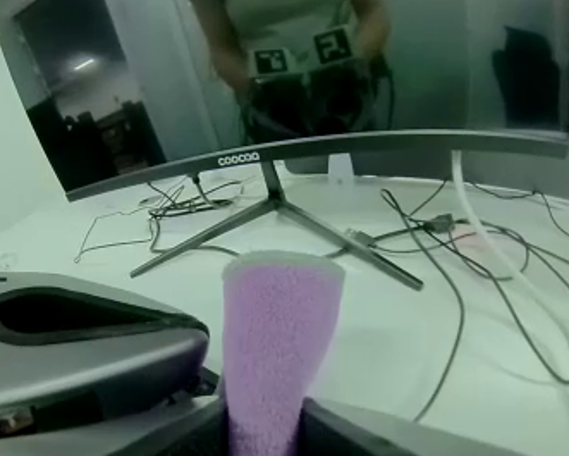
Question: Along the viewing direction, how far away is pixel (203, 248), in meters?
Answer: 0.326

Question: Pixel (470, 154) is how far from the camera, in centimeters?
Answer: 33.3

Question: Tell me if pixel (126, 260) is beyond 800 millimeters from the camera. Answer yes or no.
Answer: no

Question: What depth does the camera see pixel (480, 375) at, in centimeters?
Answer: 12.9

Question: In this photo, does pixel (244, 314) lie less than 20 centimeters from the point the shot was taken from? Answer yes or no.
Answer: yes

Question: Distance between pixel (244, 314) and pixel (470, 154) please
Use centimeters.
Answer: 39.5

